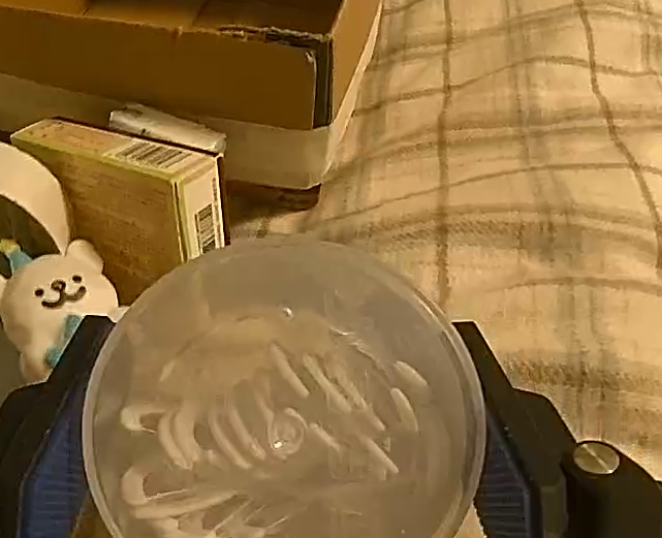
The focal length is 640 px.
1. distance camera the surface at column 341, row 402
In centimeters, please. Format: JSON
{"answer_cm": 9.7}
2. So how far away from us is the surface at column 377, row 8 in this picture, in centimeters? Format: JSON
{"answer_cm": 33.8}
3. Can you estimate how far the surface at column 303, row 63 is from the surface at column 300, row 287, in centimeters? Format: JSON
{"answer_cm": 16.8}
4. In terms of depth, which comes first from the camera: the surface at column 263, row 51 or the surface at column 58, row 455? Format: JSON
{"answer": "surface at column 58, row 455"}
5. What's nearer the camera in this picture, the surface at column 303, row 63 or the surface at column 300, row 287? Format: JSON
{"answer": "surface at column 300, row 287"}
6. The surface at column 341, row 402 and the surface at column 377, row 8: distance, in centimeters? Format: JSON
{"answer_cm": 29.4}
